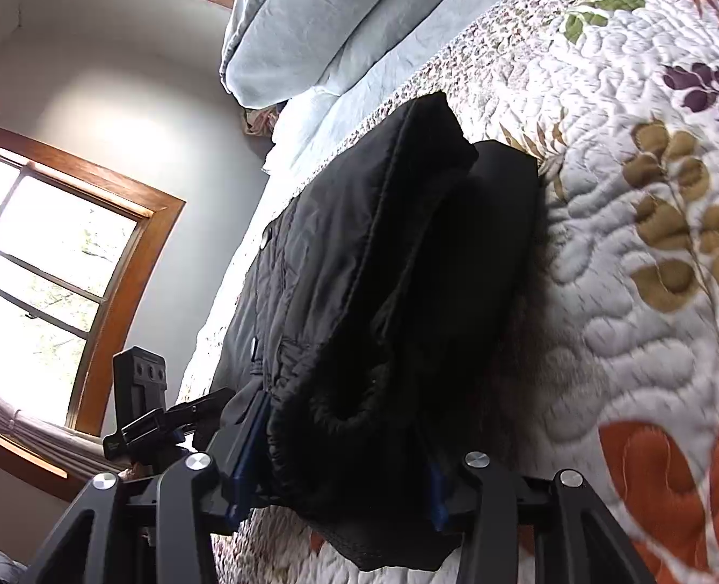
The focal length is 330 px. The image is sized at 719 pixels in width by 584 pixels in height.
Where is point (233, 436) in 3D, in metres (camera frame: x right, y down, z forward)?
(-0.036, 0.042, 0.085)

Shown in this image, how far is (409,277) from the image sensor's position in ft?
0.324

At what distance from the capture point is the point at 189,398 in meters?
0.738

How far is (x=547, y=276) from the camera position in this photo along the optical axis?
0.423 feet

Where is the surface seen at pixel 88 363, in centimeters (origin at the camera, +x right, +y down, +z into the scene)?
(-127.2, 31.7, 114.5)

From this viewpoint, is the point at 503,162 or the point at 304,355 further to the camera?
the point at 503,162

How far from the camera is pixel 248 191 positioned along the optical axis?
1.788 metres

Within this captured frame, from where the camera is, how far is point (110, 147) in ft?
4.358

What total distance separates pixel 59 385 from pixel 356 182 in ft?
5.891

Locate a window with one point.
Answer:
[30, 280]

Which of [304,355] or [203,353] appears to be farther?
[203,353]

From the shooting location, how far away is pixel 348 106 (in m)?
0.693

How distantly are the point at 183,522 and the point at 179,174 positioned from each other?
1.925 meters

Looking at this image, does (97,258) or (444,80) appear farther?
(97,258)

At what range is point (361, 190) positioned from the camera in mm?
111

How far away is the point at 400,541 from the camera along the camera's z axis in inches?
3.34

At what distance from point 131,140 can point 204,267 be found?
91.1 cm

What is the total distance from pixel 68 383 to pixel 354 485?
176.3 centimetres
